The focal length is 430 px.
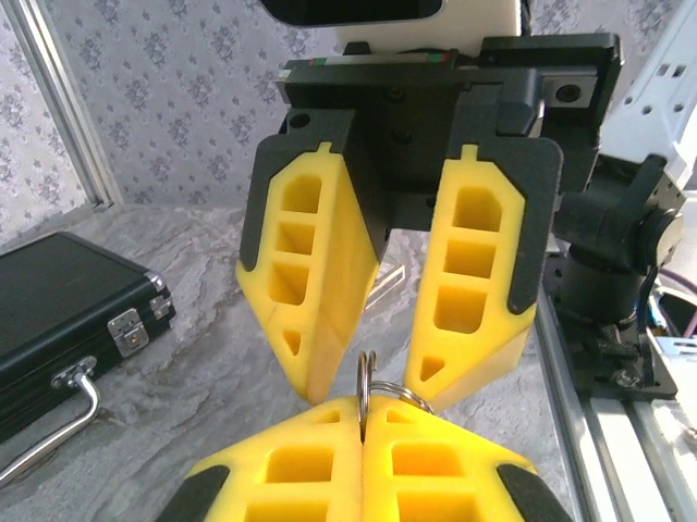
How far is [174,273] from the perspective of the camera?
1.698 feet

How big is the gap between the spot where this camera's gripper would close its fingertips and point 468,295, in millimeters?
37

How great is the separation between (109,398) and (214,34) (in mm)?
530

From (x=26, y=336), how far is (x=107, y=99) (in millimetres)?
539

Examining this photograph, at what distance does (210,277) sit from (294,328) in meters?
0.428

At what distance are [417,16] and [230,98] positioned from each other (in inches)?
25.15

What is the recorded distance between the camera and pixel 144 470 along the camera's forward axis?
298mm

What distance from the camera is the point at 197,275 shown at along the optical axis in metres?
0.511

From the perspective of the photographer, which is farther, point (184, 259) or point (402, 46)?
point (184, 259)

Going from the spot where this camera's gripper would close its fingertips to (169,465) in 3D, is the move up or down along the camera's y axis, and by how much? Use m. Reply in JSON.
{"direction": "down", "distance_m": 0.110}

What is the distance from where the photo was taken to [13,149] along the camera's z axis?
65.3 cm

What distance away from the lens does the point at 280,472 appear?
7.3 cm

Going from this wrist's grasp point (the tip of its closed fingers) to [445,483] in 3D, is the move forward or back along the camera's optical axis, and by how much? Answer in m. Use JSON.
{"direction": "back", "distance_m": 0.033}

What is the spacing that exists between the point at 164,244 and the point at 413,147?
532 mm

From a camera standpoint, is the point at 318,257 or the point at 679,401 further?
the point at 679,401

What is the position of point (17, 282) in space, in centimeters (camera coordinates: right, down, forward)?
(-32.0, 1.9, 40.2)

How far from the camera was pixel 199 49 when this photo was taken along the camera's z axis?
64.7 centimetres

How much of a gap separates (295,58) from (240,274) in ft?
1.961

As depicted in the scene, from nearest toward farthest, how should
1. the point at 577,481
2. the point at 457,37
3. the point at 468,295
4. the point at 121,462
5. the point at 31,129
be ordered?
the point at 468,295
the point at 457,37
the point at 577,481
the point at 121,462
the point at 31,129

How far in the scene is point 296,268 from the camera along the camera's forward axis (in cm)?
10.9

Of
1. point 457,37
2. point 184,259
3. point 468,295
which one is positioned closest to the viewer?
point 468,295

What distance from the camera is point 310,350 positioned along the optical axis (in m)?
0.103

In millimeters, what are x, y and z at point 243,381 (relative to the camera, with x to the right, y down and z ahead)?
(-94, 102, 363)

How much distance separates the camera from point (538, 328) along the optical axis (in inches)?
15.34

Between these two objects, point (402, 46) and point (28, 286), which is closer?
point (402, 46)

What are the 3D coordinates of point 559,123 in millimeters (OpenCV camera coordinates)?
(60, -41, 124)

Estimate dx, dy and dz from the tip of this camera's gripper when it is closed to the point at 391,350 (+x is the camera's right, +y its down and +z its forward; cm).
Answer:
(3.2, 4.4, 28.8)
